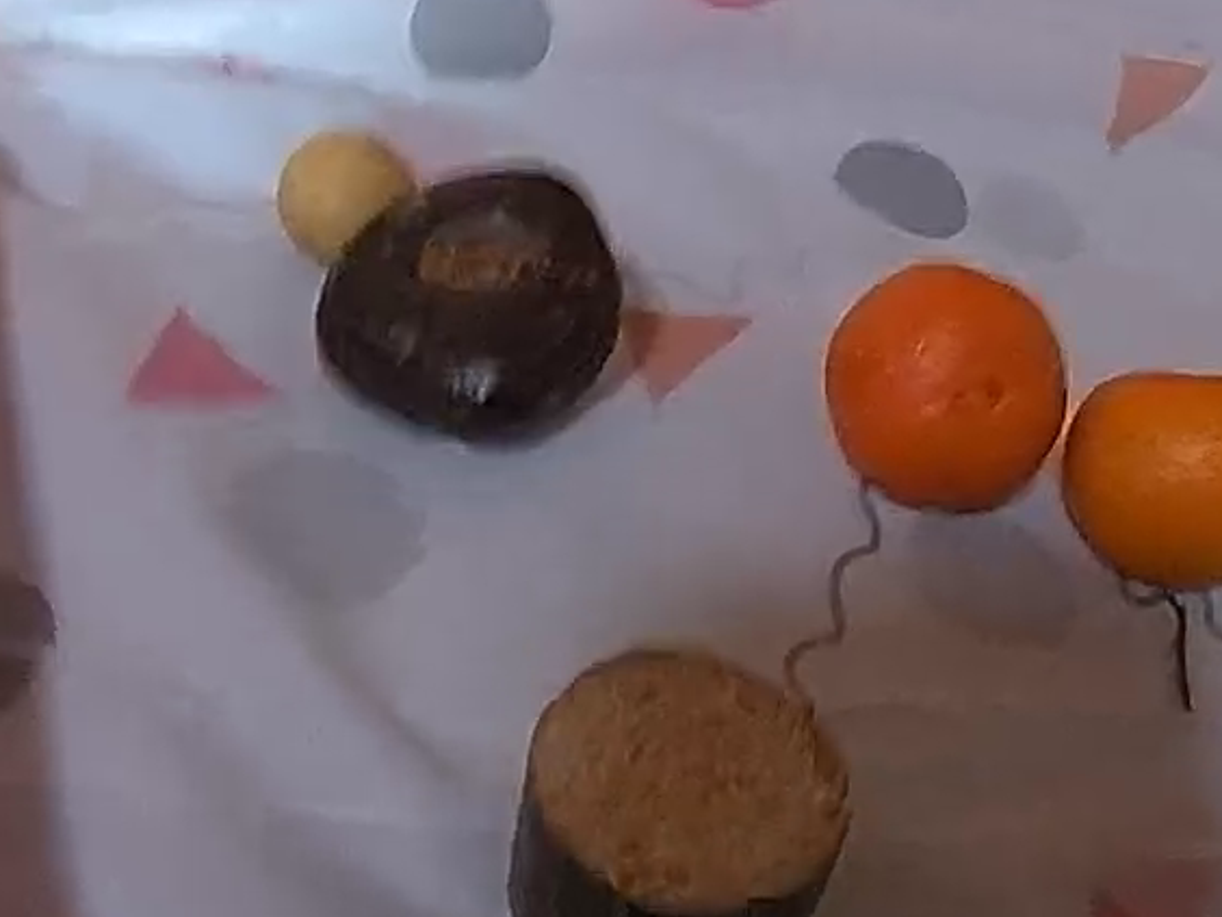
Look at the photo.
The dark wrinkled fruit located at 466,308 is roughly four centimetres across.
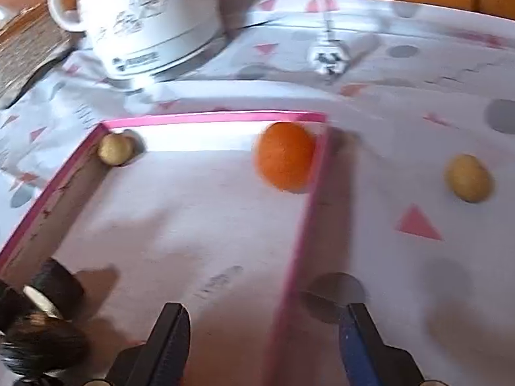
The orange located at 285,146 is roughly three centimetres across.
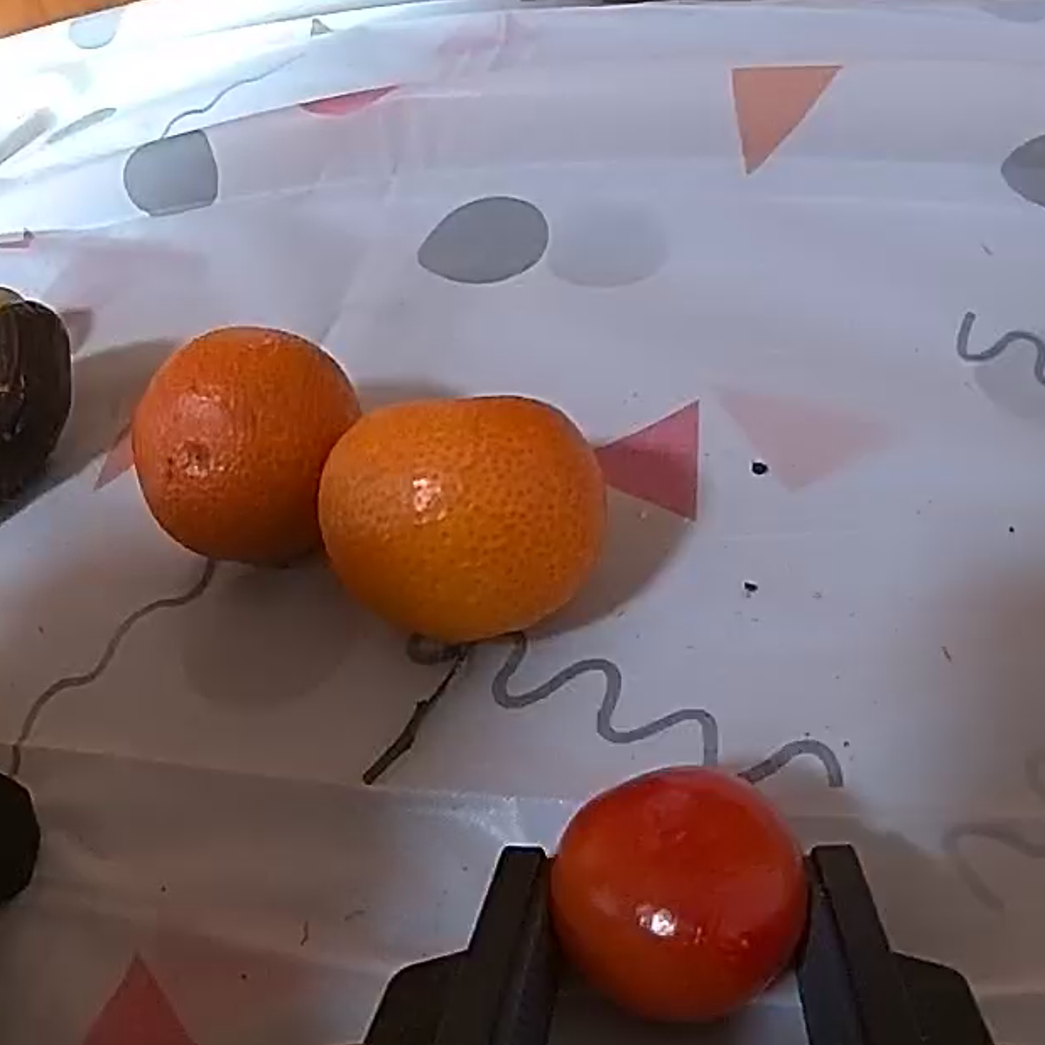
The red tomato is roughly three centimetres across.
